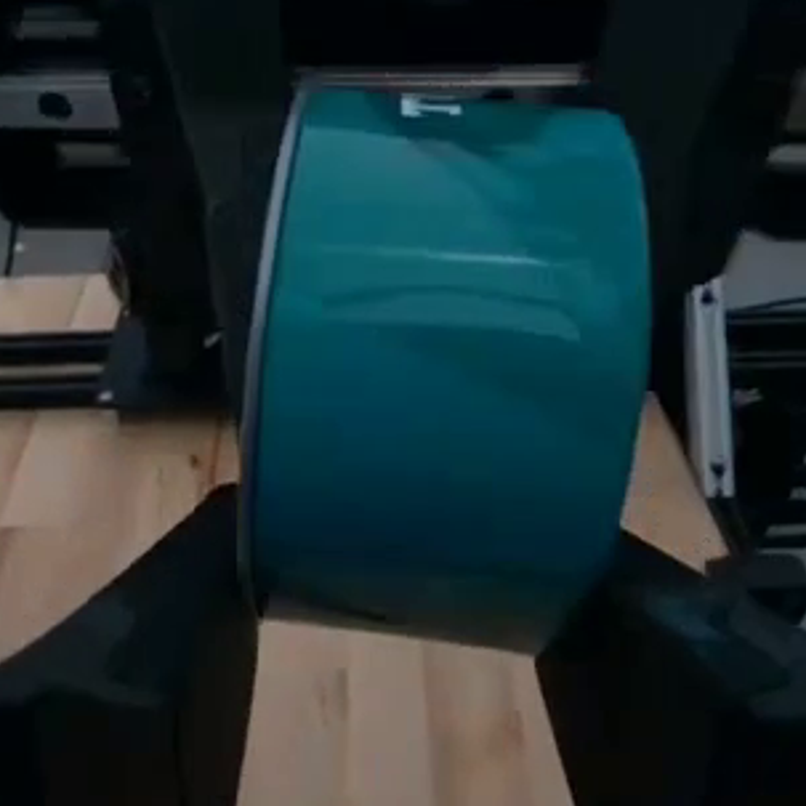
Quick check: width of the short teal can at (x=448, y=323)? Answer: My estimate is 0.036 meters.
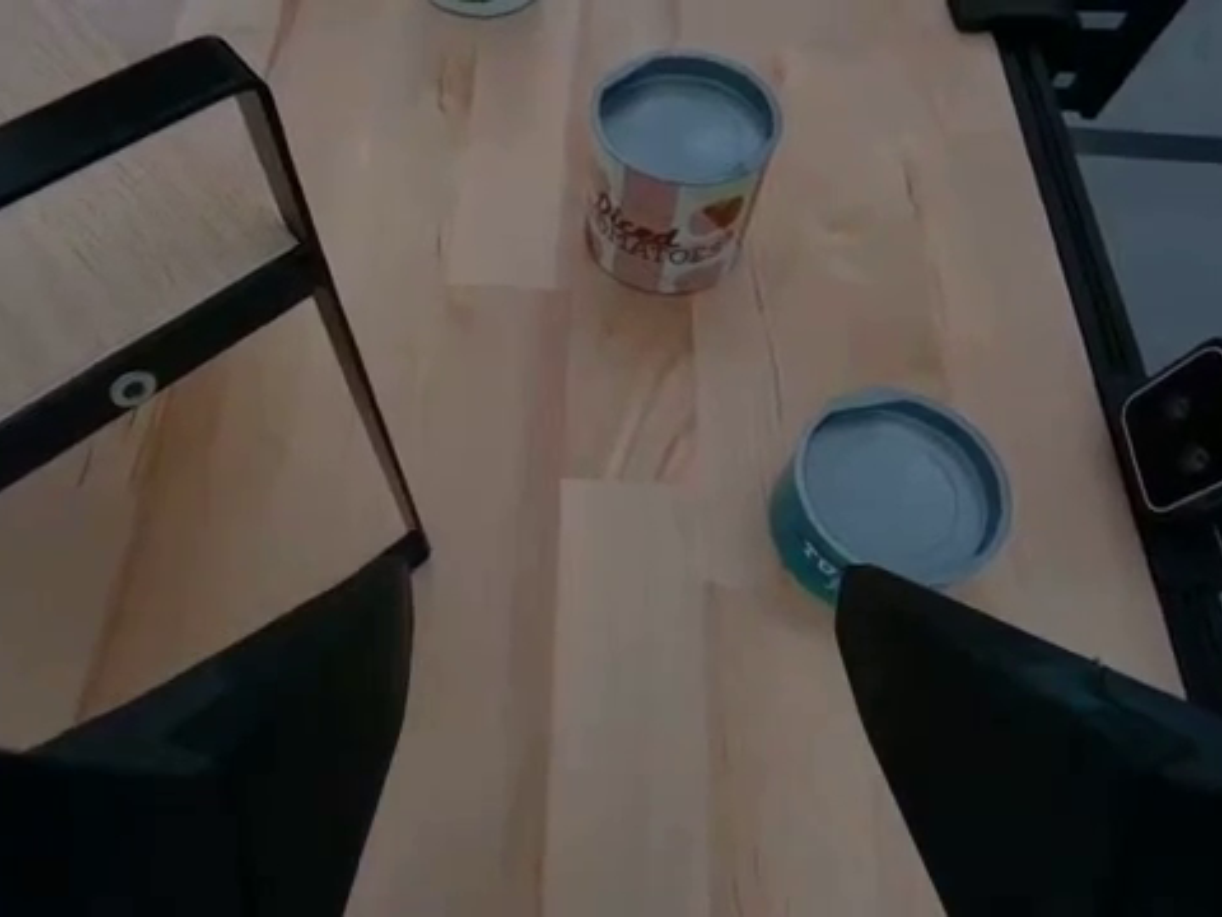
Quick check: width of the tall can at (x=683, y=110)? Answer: My estimate is 0.055 meters.
